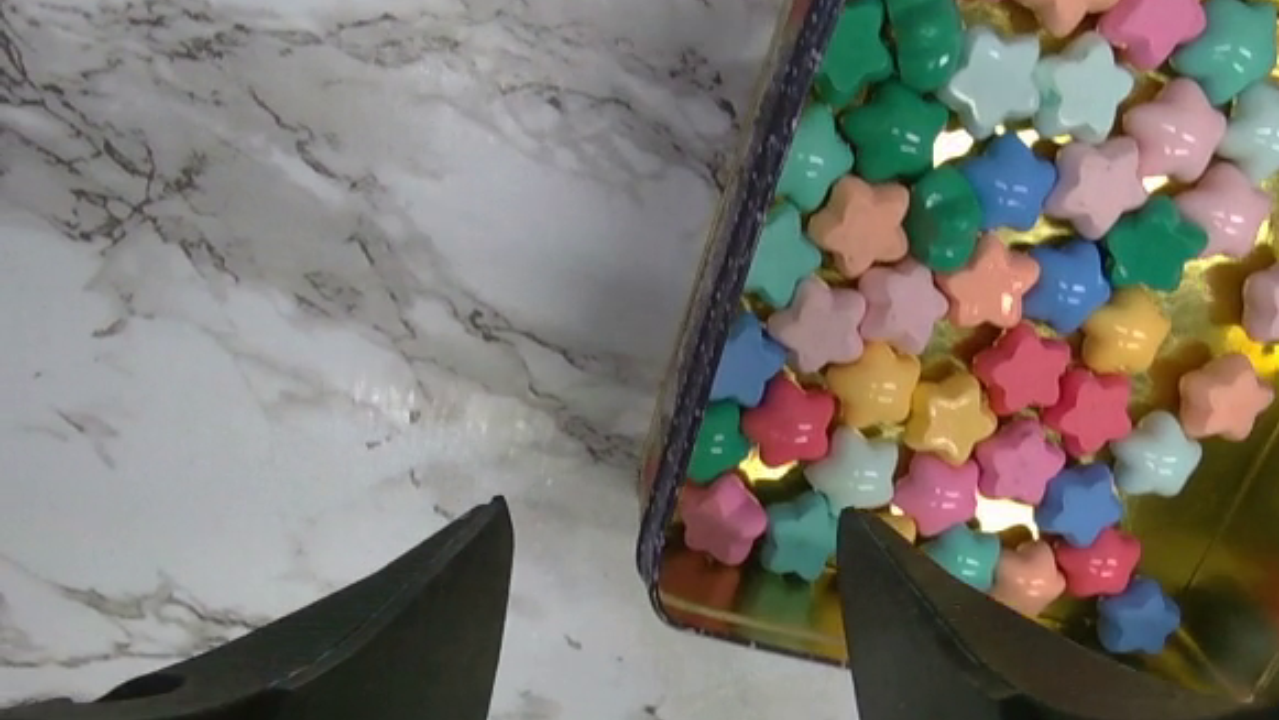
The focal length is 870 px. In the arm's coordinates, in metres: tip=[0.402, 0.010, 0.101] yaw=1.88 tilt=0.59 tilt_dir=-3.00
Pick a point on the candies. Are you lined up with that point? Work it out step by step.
Candies: at (1013, 210)
Where the gripper would land: (660, 459)
Offset right in the image ≈ 0.086 m
Offset up in the image ≈ 0.049 m
Image right, in the arm's axes = (cos(yaw), sin(yaw)) = (cos(1.88), sin(1.88)) = (-0.304, 0.953)
Image up, in the arm's axes = (-sin(yaw), cos(yaw)) = (-0.953, -0.304)
Move = offset right * image right + offset up * image up = 0.086 * (-0.304, 0.953) + 0.049 * (-0.953, -0.304) = (-0.073, 0.067) m
Target = tip + move = (0.402, 0.010) + (-0.073, 0.067) = (0.329, 0.077) m
Length of the move = sqrt((-0.073)^2 + 0.067^2) = 0.099 m
Lined up (within 0.02 m)? 0.099 >= 0.02, so no
